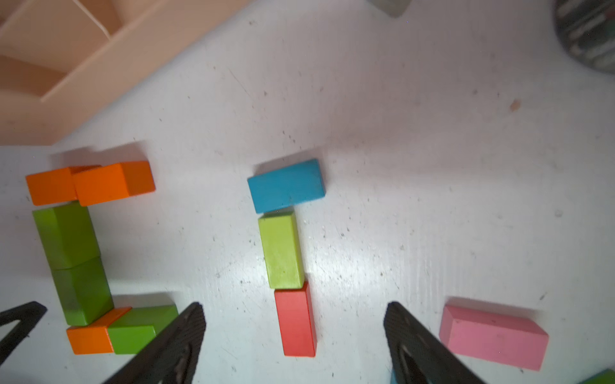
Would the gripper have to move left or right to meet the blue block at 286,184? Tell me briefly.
Left, that's it.
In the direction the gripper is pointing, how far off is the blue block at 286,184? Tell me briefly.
9.4 centimetres.
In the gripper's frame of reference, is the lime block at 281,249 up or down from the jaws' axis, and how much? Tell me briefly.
Move 3.5 centimetres down.
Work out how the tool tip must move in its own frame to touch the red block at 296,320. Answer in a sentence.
Shift 0.3 centimetres to the left, 9.3 centimetres down and 6.1 centimetres forward.
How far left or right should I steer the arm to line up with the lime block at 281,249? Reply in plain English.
1.6 centimetres to the left to line up with the lime block at 281,249.
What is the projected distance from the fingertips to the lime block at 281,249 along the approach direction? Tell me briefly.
Roughly 8.1 centimetres ahead of the tips.
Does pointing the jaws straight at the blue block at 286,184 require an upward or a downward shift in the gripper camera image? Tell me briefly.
Nudge it up.
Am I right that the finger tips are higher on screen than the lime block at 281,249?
No.
